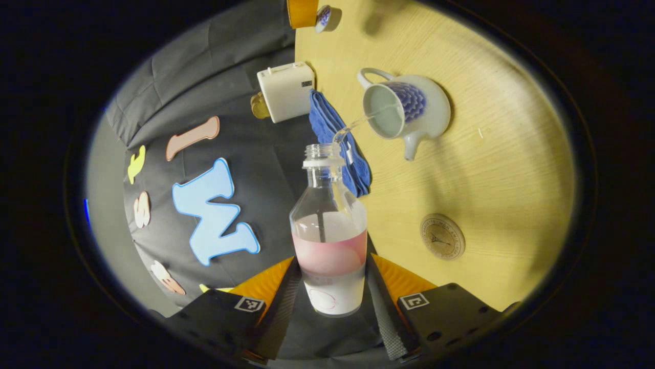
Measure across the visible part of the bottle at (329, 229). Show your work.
Physical span ~ 5.2 cm
Opposite edges: (292, 232), (366, 228)
Span in pixels = sqrt((366 - 292)**2 + (232 - 228)**2) = 74 px
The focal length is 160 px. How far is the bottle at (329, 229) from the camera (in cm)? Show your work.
Depth = focal length * physical span / span in pixels = 160 * 5.2 / 74 = 11.2 cm
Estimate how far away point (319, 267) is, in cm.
10.5
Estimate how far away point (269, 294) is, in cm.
7.5
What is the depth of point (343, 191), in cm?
11.3
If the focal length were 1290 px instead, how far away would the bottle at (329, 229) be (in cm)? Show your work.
Depth = focal length * physical span / span in pixels = 1290 * 5.2 / 74 = 90.6 cm
